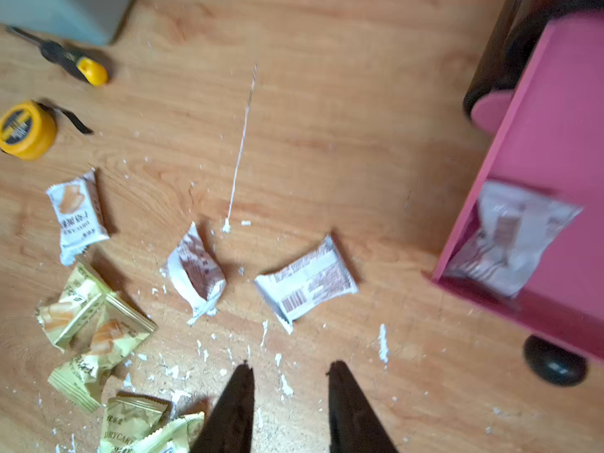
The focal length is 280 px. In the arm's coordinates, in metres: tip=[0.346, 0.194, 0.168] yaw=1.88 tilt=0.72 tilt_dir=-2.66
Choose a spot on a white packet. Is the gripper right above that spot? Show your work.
White packet: at (74, 196)
Spot straight below the gripper: (318, 327)
Error right in the image: about -0.250 m
Error up in the image: about 0.118 m
Image right, in the arm's axes = (cos(yaw), sin(yaw)) = (cos(1.88), sin(1.88)) = (-0.304, 0.953)
Image up, in the arm's axes = (-sin(yaw), cos(yaw)) = (-0.953, -0.304)
Move = error right * image right + error up * image up = -0.250 * (-0.304, 0.953) + 0.118 * (-0.953, -0.304) = (-0.036, -0.274) m
Goal = tip + move = (0.346, 0.194) + (-0.036, -0.274) = (0.310, -0.080) m
Distance to move = sqrt((-0.036)^2 + (-0.274)^2) = 0.276 m
Lined up (within 0.02 m)? 0.276 >= 0.02, so no
